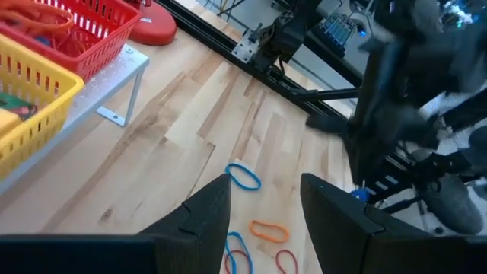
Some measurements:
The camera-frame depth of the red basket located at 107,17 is 10.6 inches.
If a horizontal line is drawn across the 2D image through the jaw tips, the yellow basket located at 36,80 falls above it.
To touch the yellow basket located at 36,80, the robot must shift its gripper 6.6 inches left, 1.4 inches up and 3.6 inches forward.
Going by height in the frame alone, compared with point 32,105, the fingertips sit lower.
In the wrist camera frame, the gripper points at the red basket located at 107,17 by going up.
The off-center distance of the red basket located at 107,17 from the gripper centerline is 6.4 inches left.
